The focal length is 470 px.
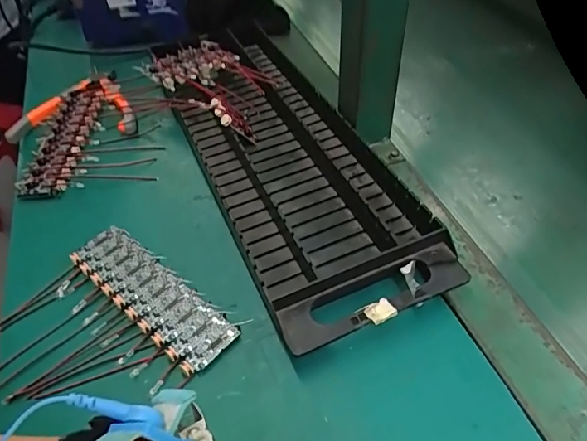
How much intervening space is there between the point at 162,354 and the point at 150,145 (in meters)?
0.238

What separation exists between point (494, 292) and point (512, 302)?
0.043ft

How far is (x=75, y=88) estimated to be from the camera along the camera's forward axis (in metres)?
0.549

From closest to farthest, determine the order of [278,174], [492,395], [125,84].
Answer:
[492,395] < [278,174] < [125,84]

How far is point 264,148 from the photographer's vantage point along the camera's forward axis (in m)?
0.453

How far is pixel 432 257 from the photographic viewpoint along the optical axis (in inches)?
12.98

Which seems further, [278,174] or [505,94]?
[505,94]

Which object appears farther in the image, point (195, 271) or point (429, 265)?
point (195, 271)

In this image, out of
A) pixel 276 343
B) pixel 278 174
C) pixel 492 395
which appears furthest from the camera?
pixel 278 174

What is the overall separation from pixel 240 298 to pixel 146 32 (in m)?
0.440

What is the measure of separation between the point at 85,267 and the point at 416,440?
0.889ft

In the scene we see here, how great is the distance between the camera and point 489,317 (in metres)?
0.317

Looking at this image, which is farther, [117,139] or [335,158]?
[117,139]

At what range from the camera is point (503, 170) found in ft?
1.449

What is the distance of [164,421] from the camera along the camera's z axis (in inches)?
7.97

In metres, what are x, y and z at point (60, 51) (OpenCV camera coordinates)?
(-0.317, -0.230, 0.635)

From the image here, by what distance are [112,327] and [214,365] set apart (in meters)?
0.084

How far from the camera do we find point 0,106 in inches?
49.42

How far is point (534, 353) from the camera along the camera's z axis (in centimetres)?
29.7

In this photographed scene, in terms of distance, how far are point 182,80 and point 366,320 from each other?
332mm

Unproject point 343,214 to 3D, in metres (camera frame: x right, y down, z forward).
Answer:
(0.041, -0.005, 0.384)

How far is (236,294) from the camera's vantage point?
34.6 centimetres

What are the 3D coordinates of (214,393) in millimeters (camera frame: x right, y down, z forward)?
(-50, 109, 293)
